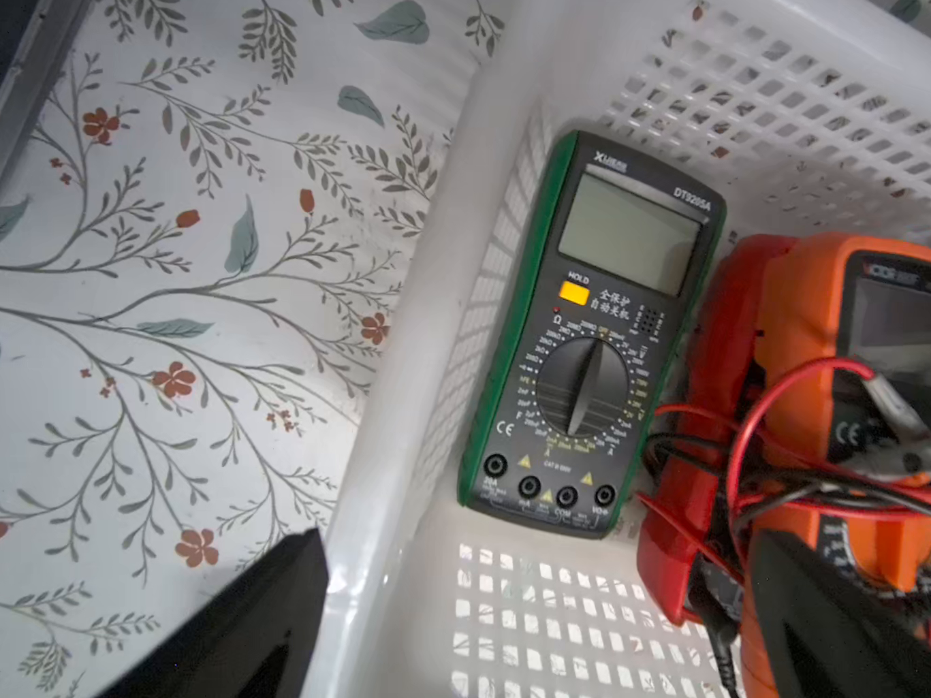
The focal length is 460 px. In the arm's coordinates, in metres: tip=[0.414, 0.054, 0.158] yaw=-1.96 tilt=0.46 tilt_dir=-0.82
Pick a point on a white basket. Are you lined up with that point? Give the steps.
White basket: at (843, 130)
Spot straight below the gripper: (478, 397)
Error right in the picture ≈ 0.126 m
Error up in the picture ≈ 0.103 m
Picture right, in the arm's axes = (cos(yaw), sin(yaw)) = (cos(-1.96), sin(-1.96)) = (-0.379, -0.925)
Picture up, in the arm's axes = (-sin(yaw), cos(yaw)) = (0.925, -0.379)
Move = error right * picture right + error up * picture up = 0.126 * (-0.379, -0.925) + 0.103 * (0.925, -0.379) = (0.048, -0.156) m
Goal = tip + move = (0.414, 0.054) + (0.048, -0.156) = (0.462, -0.102) m
Distance to move = sqrt(0.048^2 + (-0.156)^2) = 0.163 m
Lined up (within 0.02 m)? 0.163 >= 0.02, so no
